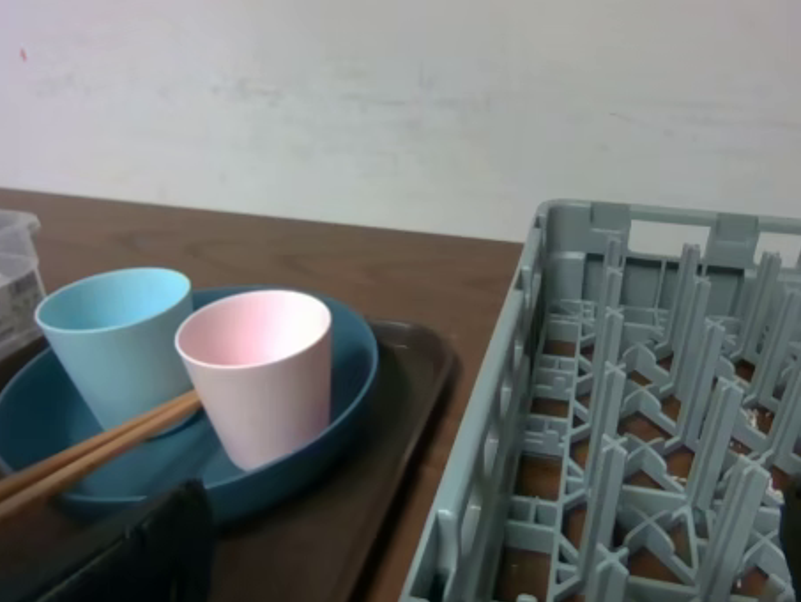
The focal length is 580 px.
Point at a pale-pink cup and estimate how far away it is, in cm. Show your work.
Position in the image: (255, 339)
Edges: (237, 295), (305, 441)
Span in the image = √((305 − 237)² + (441 − 295)²) = 161 px
Real span ≈ 8.9 cm
Distance from the camera = focal length × real span / span in the image = 580 × 8.9 / 161 = 32.1 cm
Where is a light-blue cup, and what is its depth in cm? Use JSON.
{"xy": [119, 363], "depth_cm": 29.6}
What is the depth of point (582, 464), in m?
0.334
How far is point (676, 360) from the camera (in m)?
0.390
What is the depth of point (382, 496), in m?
0.315
